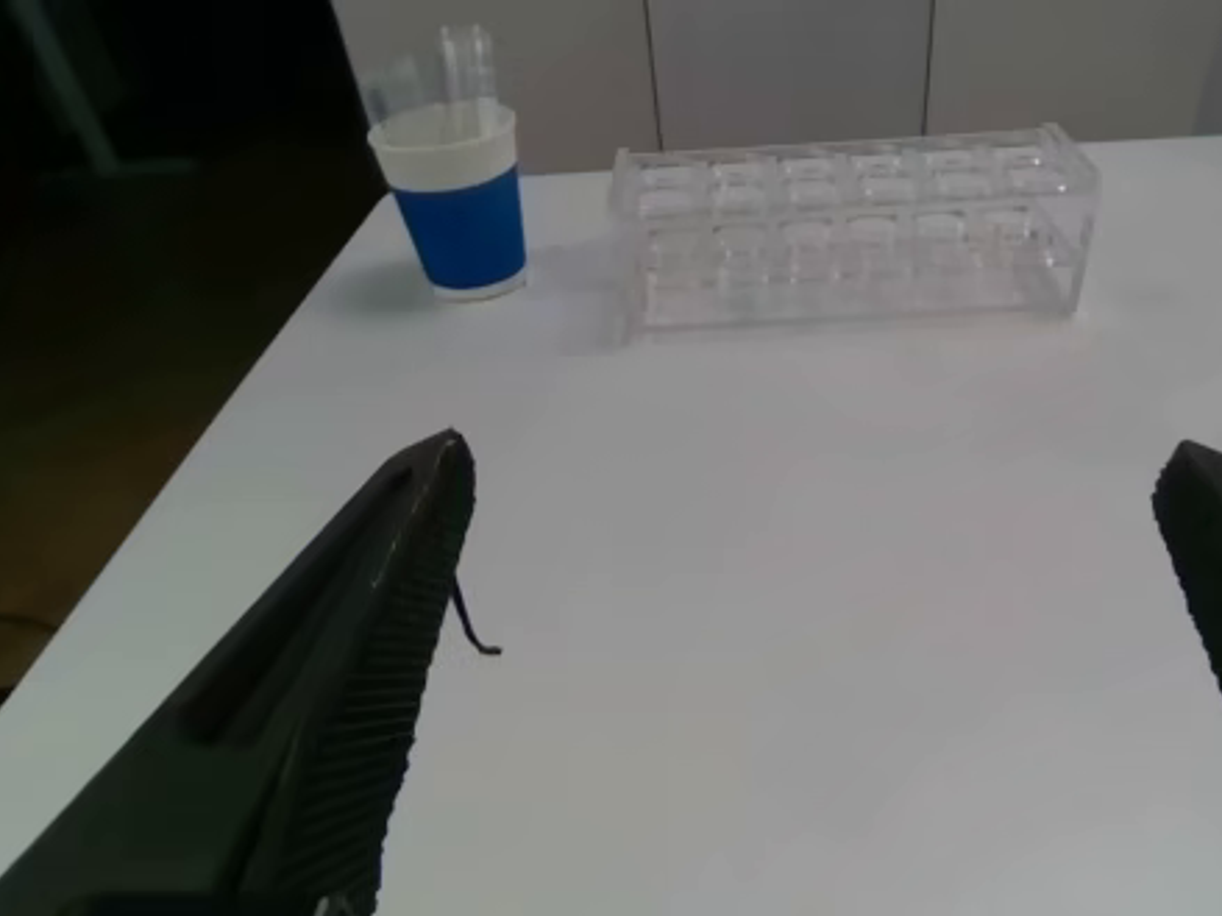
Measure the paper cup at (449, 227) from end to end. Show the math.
Actual size ≈ 10.4 cm
Edges: (439, 103), (455, 298)
Size in pixels = √((455 − 439)² + (298 − 103)²) = 196 px
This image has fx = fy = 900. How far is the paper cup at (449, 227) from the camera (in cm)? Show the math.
Distance from the camera = focal length × actual size / size in pixels = 900 × 10.4 / 196 = 47.8 cm
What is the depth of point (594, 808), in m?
0.272
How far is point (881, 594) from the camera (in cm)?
33.0
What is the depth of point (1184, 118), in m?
1.082
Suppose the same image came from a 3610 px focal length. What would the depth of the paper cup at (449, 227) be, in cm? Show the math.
Distance from the camera = focal length × actual size / size in pixels = 3610 × 10.4 / 196 = 191.6 cm
